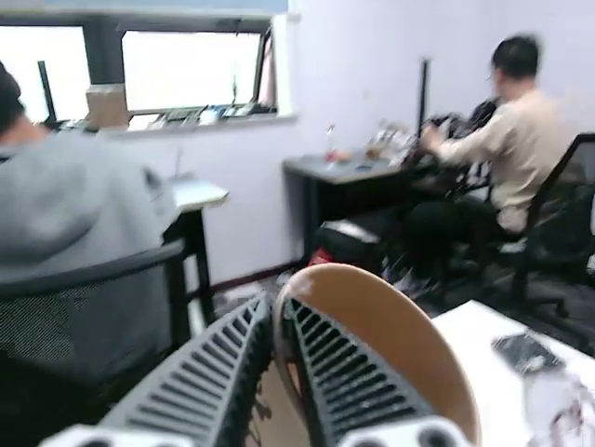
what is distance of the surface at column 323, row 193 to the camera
About 103.8 in
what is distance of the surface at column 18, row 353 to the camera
About 27.7 in
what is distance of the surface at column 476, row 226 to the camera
About 74.1 in
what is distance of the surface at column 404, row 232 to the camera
About 90.6 in
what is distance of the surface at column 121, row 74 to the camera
About 81.4 in
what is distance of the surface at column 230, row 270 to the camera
About 106.1 in
